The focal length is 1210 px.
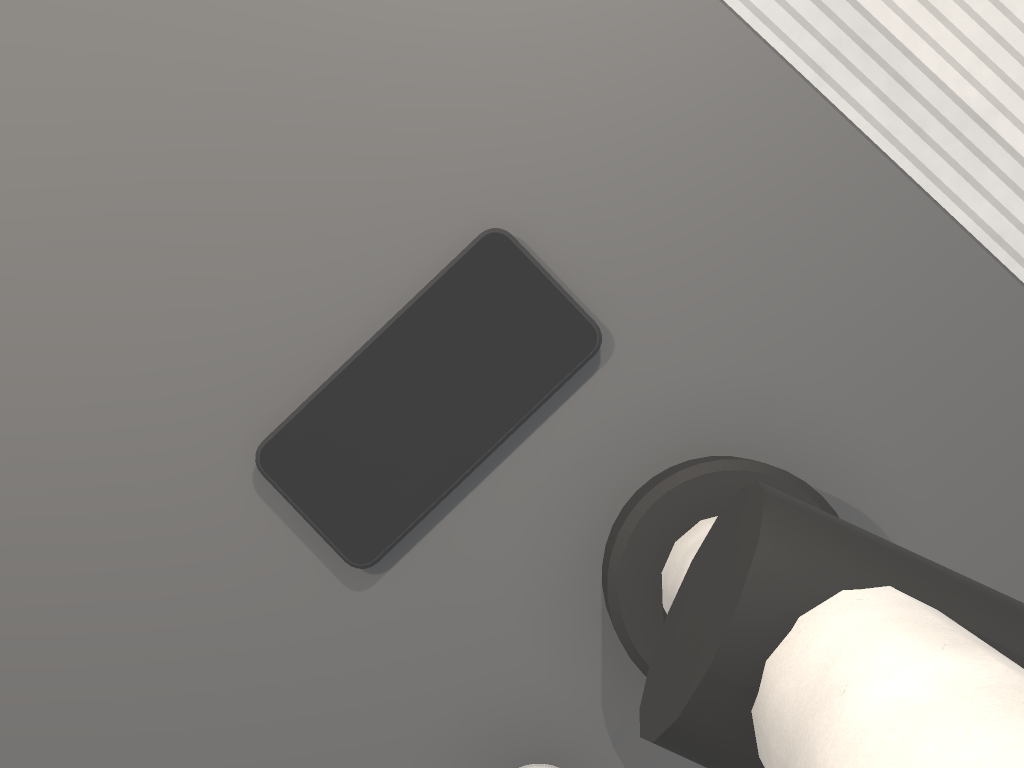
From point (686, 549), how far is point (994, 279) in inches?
7.24

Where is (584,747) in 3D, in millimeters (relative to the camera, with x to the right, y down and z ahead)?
(30, 151, 505)

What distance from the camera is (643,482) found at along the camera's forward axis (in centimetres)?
50.6

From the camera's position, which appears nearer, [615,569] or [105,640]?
[615,569]

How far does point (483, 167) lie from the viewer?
50.7 centimetres

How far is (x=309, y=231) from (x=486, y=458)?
12.0cm

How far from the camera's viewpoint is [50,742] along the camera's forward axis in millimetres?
504

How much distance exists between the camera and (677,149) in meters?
0.507

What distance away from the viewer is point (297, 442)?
49.7cm

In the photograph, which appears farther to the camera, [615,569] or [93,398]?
[93,398]

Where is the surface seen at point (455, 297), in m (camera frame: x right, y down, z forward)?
(-0.023, -0.036, 0.498)

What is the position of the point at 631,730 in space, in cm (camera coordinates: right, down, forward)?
(5.0, 14.4, 50.5)

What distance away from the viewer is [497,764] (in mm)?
504

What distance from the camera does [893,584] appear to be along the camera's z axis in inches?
11.85

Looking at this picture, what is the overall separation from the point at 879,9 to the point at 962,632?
1.129m

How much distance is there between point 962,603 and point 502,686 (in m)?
0.242

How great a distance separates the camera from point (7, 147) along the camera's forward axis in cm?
50.6

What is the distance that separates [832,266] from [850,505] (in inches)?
3.94

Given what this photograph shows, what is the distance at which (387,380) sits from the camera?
0.498 m

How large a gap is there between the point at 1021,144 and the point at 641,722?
3.634ft

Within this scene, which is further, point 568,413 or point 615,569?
point 568,413
